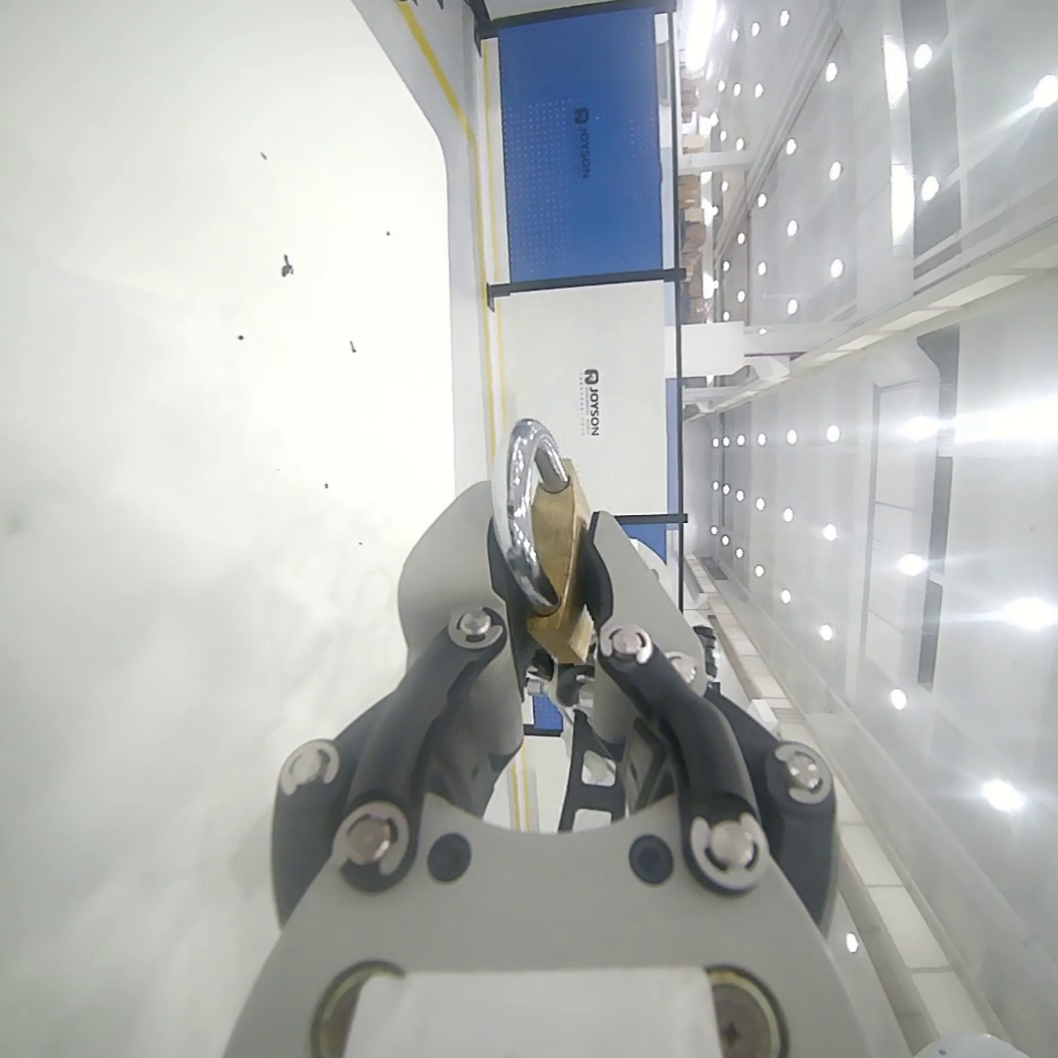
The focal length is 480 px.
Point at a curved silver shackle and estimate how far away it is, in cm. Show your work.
Location: (531, 464)
Edges: (522, 591), (535, 420)
Span in pixels = √((535 − 522)² + (591 − 420)²) = 171 px
Physical span ≈ 3.9 cm
Depth = focal length × physical span ÷ span in pixels = 480 × 3.9 ÷ 171 = 10.9 cm
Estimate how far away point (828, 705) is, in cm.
551.2
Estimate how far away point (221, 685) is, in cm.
21.4
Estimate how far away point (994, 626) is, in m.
3.638
